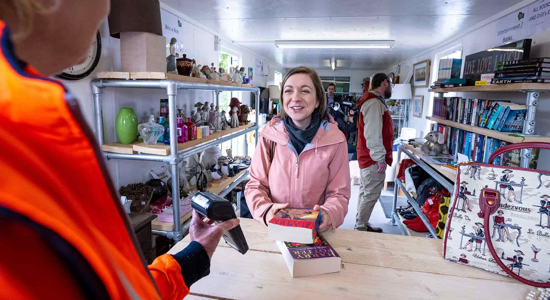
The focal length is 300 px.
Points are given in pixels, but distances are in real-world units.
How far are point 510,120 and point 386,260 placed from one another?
6.58 ft

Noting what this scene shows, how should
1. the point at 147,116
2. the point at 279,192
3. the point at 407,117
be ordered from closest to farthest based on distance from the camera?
the point at 279,192, the point at 147,116, the point at 407,117

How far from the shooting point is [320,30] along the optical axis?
4.15 m

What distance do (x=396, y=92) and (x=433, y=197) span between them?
4146 millimetres

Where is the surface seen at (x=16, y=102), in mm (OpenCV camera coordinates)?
(-176, -32, 206)

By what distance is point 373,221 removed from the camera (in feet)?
13.3

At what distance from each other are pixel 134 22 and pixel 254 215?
1530 mm

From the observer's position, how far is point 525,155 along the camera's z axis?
2033mm

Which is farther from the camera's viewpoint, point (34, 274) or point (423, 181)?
point (423, 181)

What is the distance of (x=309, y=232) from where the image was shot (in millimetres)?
1014

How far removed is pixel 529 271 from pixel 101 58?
275 cm

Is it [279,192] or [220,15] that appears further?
[220,15]

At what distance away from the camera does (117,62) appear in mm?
2471

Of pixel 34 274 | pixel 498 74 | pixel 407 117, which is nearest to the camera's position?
pixel 34 274

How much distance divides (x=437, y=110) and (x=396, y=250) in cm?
335

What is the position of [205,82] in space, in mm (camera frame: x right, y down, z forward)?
(-648, -623, 2814)

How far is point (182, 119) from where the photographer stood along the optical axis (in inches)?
106

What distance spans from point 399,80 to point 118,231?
842 cm

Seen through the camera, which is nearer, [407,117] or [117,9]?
[117,9]

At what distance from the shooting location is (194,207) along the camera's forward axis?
836 mm

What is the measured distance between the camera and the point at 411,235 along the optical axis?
3162 mm

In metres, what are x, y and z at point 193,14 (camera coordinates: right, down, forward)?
(-0.90, -1.50, 3.35)

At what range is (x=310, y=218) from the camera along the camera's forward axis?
1.07 meters
